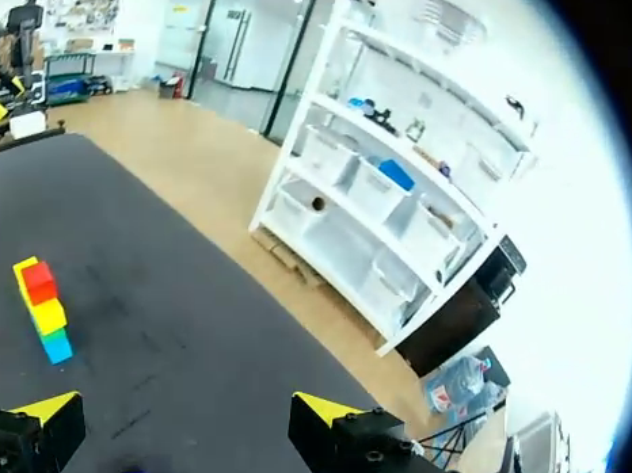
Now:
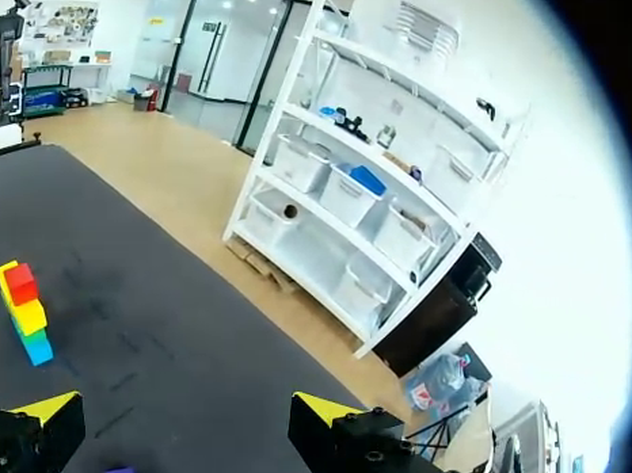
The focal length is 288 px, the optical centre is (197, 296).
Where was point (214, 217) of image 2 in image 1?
[241, 207]
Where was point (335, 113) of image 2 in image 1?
[364, 104]
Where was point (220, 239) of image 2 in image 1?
[246, 229]
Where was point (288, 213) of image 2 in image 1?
[315, 205]
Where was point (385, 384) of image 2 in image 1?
[405, 384]
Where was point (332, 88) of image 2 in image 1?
[361, 79]
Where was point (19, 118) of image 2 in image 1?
[43, 106]
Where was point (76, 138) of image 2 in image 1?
[100, 126]
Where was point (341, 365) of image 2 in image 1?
[361, 363]
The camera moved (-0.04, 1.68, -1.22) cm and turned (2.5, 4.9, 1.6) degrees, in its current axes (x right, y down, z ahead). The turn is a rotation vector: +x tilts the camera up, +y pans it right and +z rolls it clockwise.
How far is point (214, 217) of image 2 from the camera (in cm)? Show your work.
Same point in image 1: (241, 207)
Lens distortion: small
With the camera's turn undone = (241, 207) rotated by (-2.5, -4.9, -1.6) degrees = (213, 220)
Parallax in y = 220 - 217 = 3 px, too small to triangulate
Depth by eye ≈ 200.5 cm
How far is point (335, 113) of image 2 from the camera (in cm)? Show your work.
Same point in image 1: (364, 104)
Lens distortion: too large to triangulate
Depth by eye ≈ 118.2 cm
